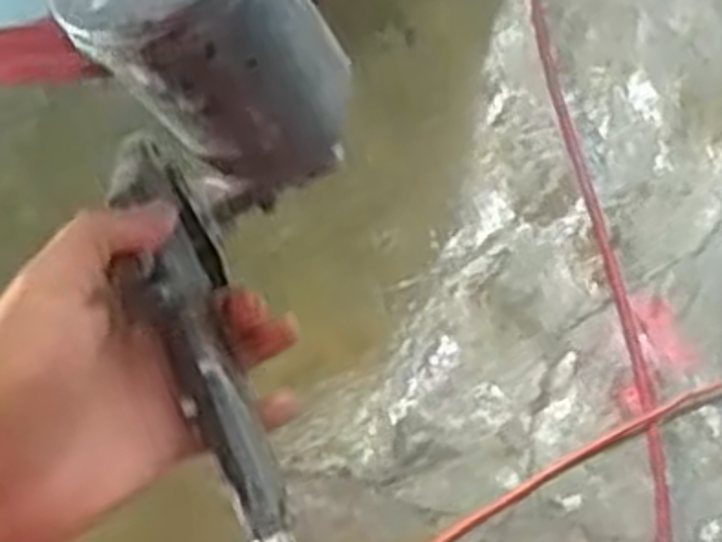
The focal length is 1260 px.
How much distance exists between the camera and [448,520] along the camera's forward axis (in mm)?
1508

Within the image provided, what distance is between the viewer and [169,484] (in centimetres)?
154.1

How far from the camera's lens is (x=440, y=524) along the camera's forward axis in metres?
1.507

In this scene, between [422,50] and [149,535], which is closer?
[149,535]

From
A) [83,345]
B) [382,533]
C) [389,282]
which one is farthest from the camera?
[389,282]

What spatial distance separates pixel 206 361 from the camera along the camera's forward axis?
1.606 ft

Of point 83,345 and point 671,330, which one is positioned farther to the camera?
point 671,330

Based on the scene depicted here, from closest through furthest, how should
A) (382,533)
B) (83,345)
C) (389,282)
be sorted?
(83,345)
(382,533)
(389,282)

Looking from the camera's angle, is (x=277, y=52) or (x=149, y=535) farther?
(x=149, y=535)

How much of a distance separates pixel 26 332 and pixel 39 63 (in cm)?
103.7

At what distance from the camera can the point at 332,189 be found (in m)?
1.754

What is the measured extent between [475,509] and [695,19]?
0.844m

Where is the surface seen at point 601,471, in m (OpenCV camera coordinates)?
(0.292, 0.243, 1.526)

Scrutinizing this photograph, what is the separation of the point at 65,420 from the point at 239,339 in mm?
86

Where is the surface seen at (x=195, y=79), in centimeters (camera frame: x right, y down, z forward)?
(-5.9, -6.8, 44.9)

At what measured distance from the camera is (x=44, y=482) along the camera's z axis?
1.429 feet

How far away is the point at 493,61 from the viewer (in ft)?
6.143

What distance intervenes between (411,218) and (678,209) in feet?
1.227

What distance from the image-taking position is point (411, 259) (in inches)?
67.73

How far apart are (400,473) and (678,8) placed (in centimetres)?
85.2

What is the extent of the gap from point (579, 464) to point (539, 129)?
21.07 inches

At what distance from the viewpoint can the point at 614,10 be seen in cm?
192.2

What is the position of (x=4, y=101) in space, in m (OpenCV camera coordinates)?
(-0.530, -0.253, 1.882)
